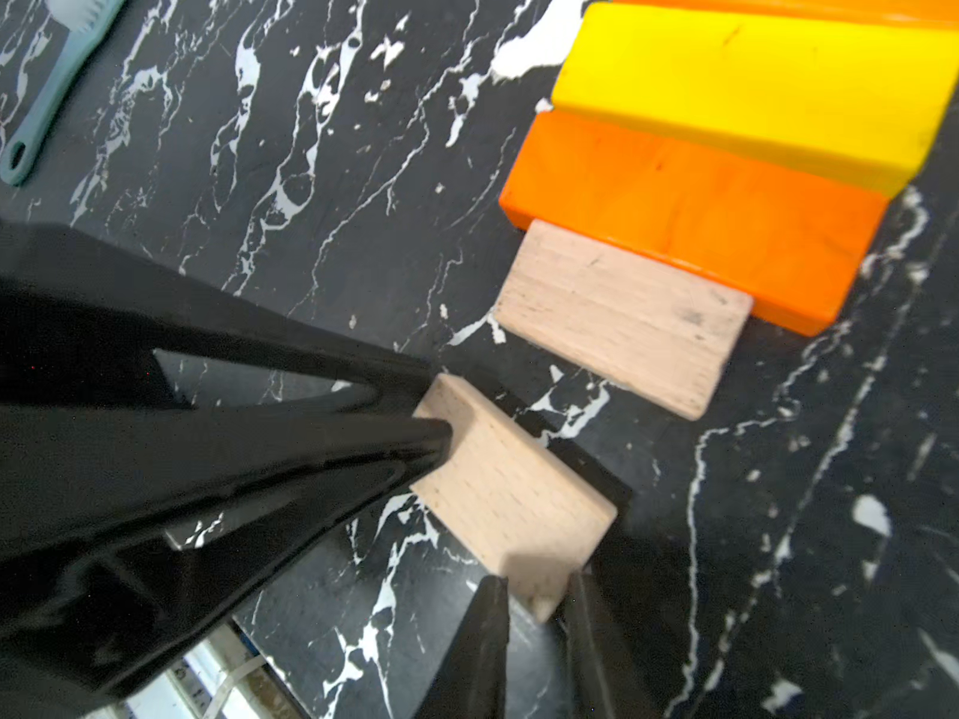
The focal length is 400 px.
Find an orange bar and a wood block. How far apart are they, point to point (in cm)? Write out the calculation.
Orange bar: pixel (761, 226), depth: about 9.4 cm
Wood block: pixel (529, 517), depth: about 9.8 cm
Offset across the image: about 8.4 cm
Depth offset = 9.8 - 9.4 = 0.4 cm
Straight-line distance = sqrt(offset across the image^2 + depth offset^2) = sqrt(8.4^2 + 0.4^2) = 8.4 cm
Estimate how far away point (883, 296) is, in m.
0.096
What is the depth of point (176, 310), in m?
0.070
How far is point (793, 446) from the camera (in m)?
0.097
